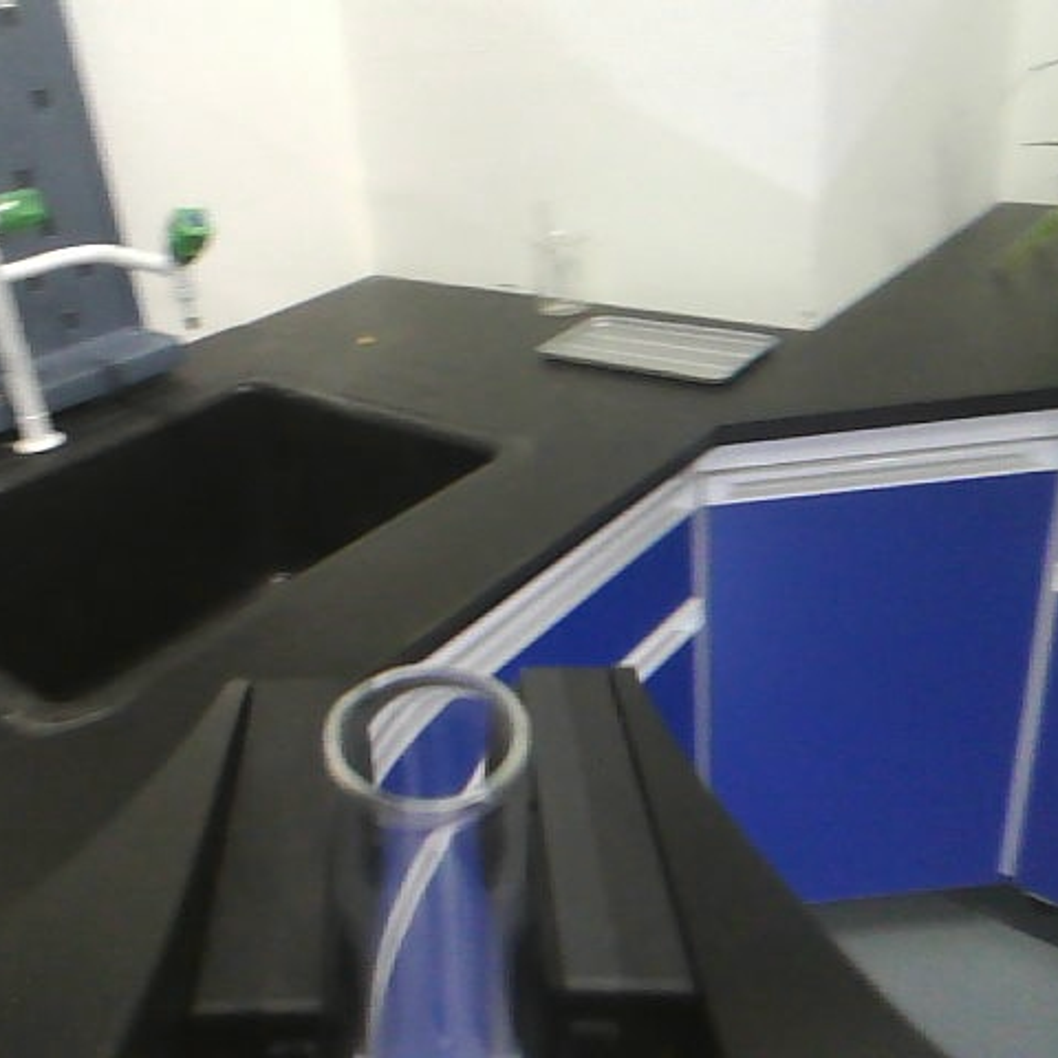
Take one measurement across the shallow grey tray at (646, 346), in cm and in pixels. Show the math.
Real size ≈ 24.2 cm
Edge pixels: (555, 335), (752, 360)
Size in the image = sqrt((752 - 555)^2 + (360 - 335)^2) = 199 px
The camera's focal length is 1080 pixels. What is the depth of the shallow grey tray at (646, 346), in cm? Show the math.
Depth = focal length * real size / size in the image = 1080 * 24.2 / 199 = 131.3 cm
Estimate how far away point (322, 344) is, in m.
1.411
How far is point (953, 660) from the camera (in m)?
1.232
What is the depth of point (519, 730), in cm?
10.7
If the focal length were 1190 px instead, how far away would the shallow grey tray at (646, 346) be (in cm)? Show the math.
Depth = focal length * real size / size in the image = 1190 * 24.2 / 199 = 144.7 cm
